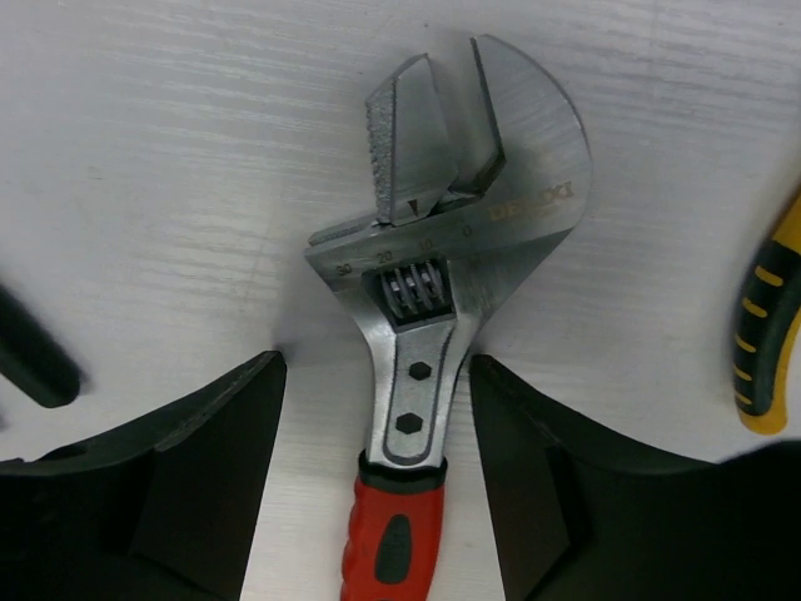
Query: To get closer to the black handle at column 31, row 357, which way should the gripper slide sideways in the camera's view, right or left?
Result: left
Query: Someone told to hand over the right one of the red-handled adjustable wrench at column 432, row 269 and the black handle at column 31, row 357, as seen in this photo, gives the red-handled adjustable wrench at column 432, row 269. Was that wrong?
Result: no
